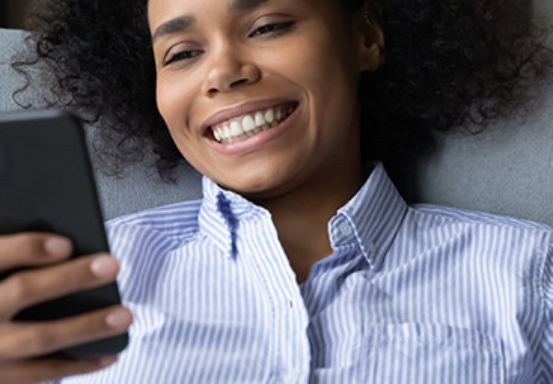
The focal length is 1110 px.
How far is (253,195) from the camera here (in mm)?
1184

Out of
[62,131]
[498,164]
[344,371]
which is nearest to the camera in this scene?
[62,131]

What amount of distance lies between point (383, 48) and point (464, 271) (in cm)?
34

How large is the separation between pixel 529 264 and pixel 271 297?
254 millimetres

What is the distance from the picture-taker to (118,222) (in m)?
1.17

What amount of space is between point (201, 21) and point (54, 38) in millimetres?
310

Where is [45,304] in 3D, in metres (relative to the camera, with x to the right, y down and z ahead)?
(-0.16, 0.08, 0.79)

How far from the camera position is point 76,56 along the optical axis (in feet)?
4.49

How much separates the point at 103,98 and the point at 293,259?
353 millimetres

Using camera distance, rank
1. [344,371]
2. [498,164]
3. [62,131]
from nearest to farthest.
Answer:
[62,131] → [344,371] → [498,164]

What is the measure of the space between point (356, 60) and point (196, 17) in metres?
0.22

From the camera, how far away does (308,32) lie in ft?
3.73

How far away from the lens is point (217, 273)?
3.59 feet

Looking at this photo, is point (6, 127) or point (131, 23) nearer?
point (6, 127)

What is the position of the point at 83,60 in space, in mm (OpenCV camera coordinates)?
(-237, -161, 1371)

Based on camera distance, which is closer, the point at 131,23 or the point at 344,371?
the point at 344,371

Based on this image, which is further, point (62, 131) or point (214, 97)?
point (214, 97)

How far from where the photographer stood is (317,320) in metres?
1.06

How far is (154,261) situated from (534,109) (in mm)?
448

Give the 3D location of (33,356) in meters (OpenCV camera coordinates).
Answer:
(-0.17, 0.11, 0.78)

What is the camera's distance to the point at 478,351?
1.02 metres

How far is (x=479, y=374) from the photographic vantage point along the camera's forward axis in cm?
101

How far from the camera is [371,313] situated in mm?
1050
